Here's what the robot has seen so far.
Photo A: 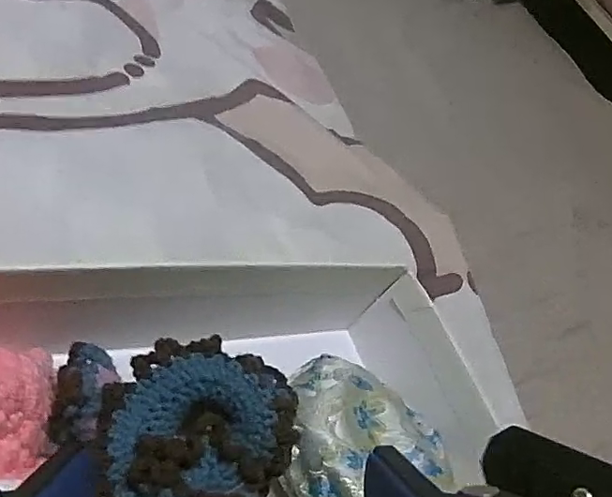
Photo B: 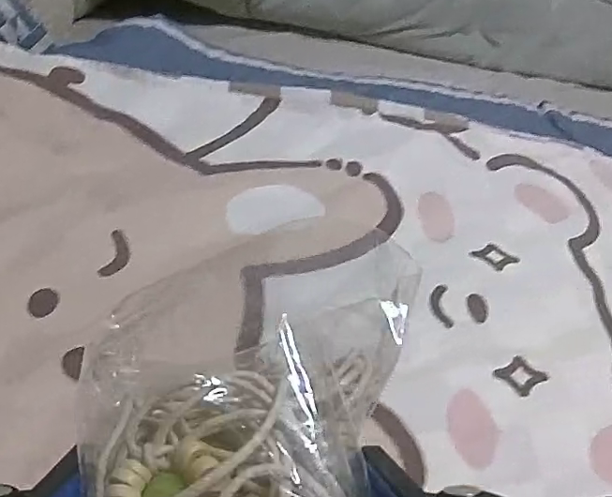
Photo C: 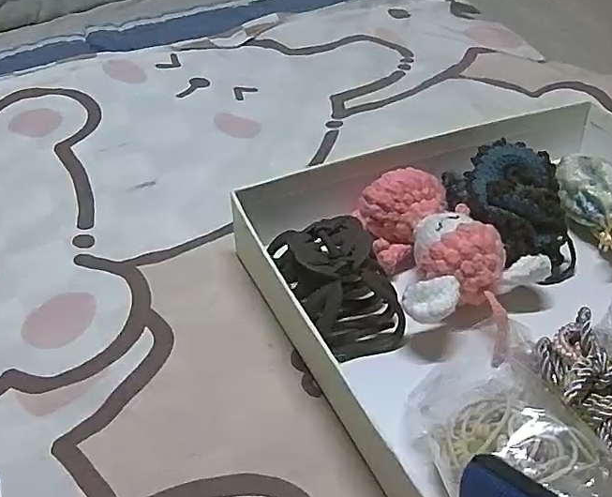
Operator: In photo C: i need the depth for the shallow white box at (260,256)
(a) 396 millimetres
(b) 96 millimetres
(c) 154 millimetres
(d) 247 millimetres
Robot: (a) 396 millimetres
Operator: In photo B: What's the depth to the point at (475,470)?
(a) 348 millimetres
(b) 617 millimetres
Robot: (a) 348 millimetres
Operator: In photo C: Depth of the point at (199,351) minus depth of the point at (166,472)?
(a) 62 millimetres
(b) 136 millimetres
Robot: (a) 62 millimetres
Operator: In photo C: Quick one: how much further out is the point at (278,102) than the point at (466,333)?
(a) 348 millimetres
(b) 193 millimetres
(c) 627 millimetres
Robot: (b) 193 millimetres
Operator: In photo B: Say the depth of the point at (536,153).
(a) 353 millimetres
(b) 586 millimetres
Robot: (b) 586 millimetres
